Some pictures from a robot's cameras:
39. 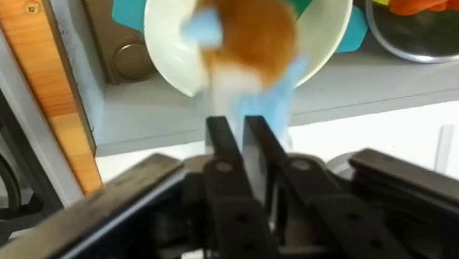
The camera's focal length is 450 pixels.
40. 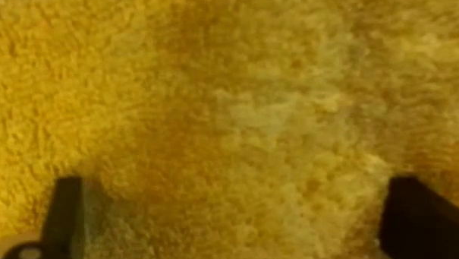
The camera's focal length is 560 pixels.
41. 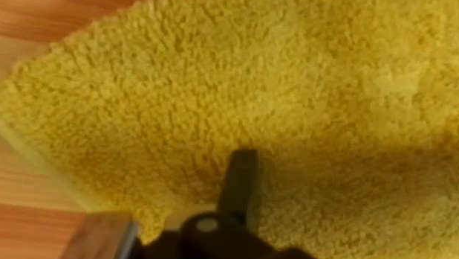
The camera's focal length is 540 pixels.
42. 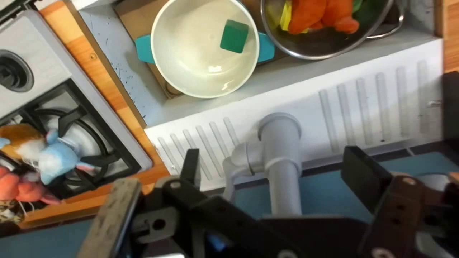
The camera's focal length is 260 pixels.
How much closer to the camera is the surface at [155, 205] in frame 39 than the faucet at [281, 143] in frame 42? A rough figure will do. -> 160 mm
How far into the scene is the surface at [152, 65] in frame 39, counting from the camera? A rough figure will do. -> Approximately 341 mm
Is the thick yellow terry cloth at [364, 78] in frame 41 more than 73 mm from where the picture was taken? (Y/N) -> Y
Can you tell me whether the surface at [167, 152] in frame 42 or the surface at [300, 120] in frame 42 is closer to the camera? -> The surface at [300, 120] in frame 42
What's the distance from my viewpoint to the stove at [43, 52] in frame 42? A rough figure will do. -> Approximately 277 mm
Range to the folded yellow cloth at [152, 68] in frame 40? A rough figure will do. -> Approximately 142 mm
